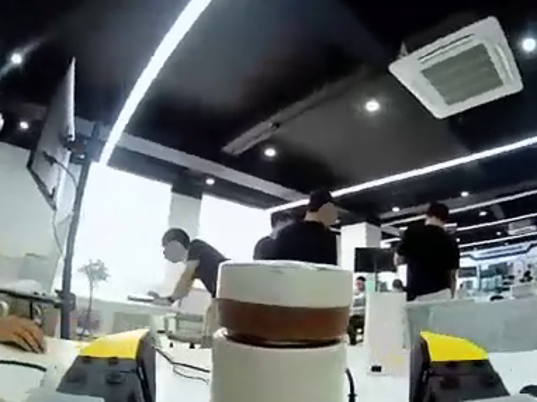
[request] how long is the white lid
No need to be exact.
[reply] Maybe 6 cm.
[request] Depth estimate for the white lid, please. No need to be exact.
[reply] It's roughly 11 cm from the lens.
